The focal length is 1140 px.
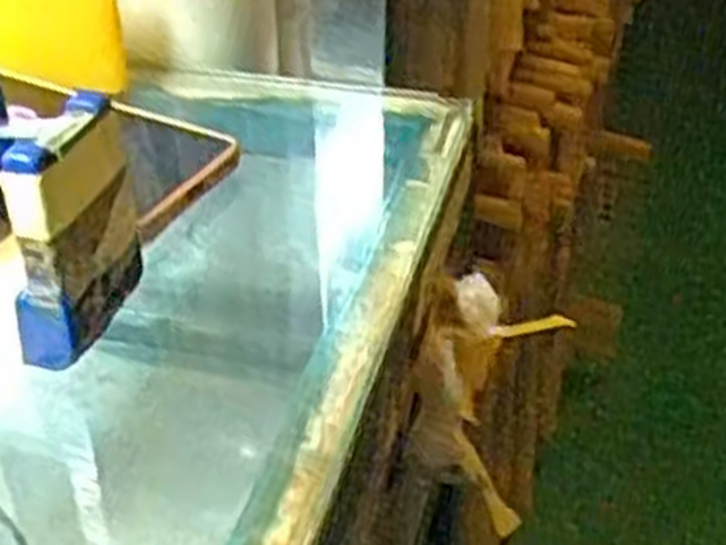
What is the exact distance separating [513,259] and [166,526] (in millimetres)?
583

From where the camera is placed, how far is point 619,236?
139.9 centimetres

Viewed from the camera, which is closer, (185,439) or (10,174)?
(10,174)

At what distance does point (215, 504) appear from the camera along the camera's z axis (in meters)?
0.54

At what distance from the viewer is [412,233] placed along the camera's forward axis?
437mm

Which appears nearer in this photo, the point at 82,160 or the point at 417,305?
the point at 82,160

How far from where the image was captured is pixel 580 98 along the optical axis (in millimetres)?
1199

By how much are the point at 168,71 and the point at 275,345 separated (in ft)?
0.59

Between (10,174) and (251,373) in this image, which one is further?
(251,373)

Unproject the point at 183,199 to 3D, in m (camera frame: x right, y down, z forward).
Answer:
(-0.070, -0.028, 0.449)

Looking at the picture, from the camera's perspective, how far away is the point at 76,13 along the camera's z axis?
1.731 feet

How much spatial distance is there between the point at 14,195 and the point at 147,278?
314 mm

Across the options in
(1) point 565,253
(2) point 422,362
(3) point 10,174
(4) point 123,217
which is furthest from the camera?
(1) point 565,253

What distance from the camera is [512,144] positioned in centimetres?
108.8

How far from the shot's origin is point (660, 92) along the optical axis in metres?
1.38

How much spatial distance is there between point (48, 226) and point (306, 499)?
0.11 metres

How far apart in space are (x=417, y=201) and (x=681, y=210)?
107.0 cm

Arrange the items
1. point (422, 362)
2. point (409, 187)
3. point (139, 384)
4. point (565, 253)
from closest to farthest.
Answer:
1. point (422, 362)
2. point (409, 187)
3. point (139, 384)
4. point (565, 253)

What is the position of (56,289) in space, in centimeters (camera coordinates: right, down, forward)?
(-9.3, 0.5, 34.5)

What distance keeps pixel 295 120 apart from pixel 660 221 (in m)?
0.97

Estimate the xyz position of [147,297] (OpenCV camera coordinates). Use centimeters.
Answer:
(-12.2, 1.4, 64.7)

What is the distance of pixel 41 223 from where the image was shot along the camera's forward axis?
13.06 inches

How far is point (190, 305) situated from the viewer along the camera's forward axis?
64.7 cm
